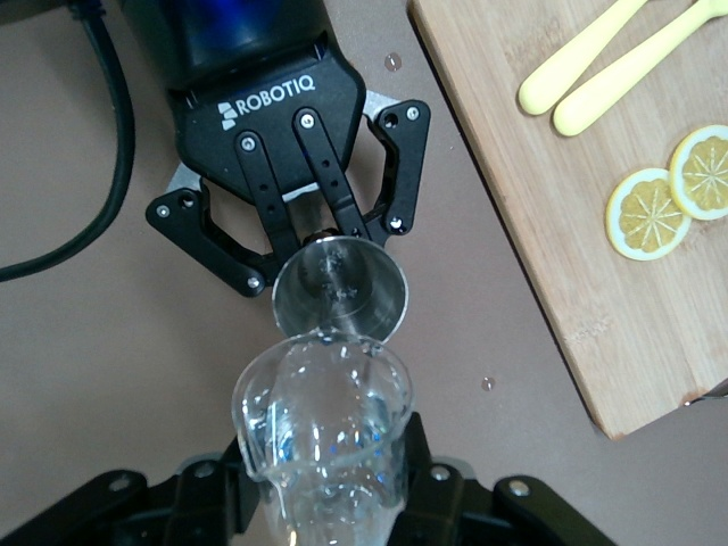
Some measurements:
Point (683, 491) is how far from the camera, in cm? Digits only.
35.7
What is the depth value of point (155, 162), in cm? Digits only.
26.3
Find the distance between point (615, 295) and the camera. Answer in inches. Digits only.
11.5
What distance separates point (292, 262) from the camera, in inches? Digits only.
5.9
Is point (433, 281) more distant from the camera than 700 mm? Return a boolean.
False
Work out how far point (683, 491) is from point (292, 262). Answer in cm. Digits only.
39.6
